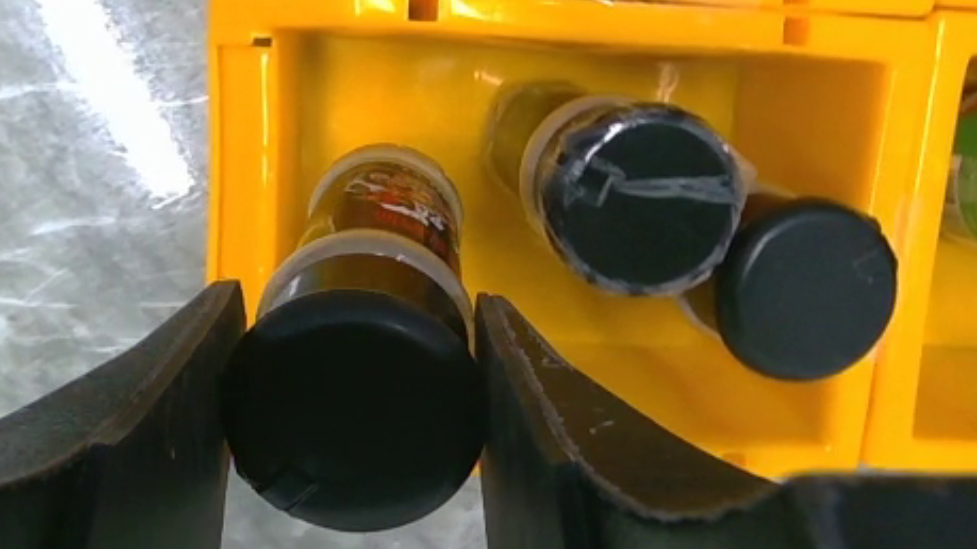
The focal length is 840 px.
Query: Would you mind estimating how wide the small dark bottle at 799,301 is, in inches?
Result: The small dark bottle at 799,301 has a width of 1.6 in.
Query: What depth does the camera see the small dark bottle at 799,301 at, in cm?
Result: From the viewpoint of this photo, the small dark bottle at 799,301 is 17.5 cm away.
